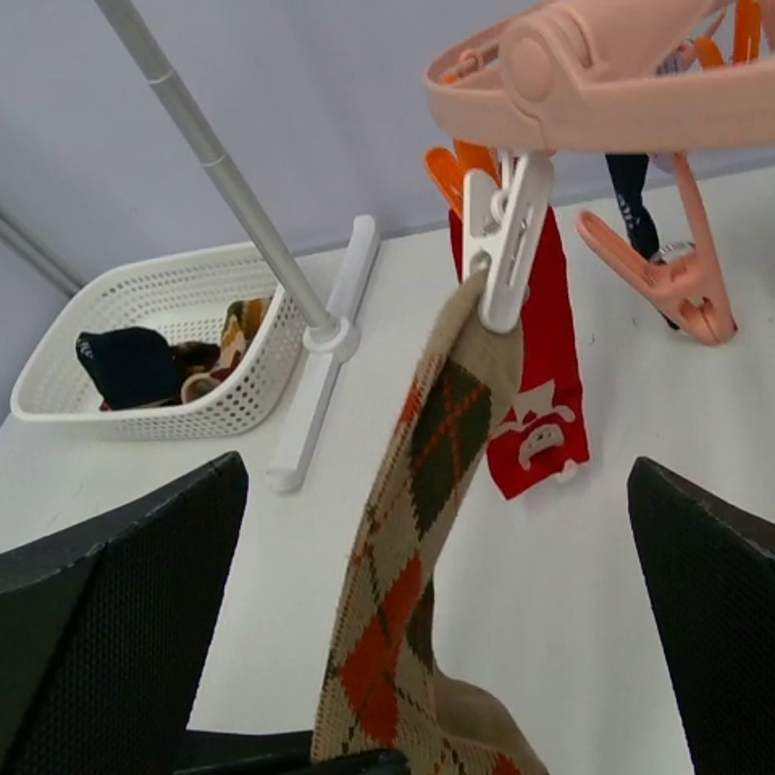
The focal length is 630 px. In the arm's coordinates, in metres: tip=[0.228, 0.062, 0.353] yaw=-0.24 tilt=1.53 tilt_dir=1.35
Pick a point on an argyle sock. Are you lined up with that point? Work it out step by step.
Argyle sock: pixel (420, 485)
Going straight down, the gripper lands at: (633, 719)
Offset right in the picture ~ -0.015 m
Offset up in the picture ~ 0.011 m
Picture right, in the arm's axes = (cos(yaw), sin(yaw)) = (cos(-0.24), sin(-0.24)) = (0.971, -0.238)
Picture up, in the arm's axes = (-sin(yaw), cos(yaw)) = (0.238, 0.971)
Move = offset right * picture right + offset up * picture up = -0.015 * (0.971, -0.238) + 0.011 * (0.238, 0.971) = (-0.012, 0.014) m
New position = tip + move = (0.228, 0.062) + (-0.012, 0.014) = (0.216, 0.076) m
Distance to move = sqrt((-0.012)**2 + 0.014**2) = 0.018 m
Lined up (within 0.02 m)? 0.018 < 0.02, so yes
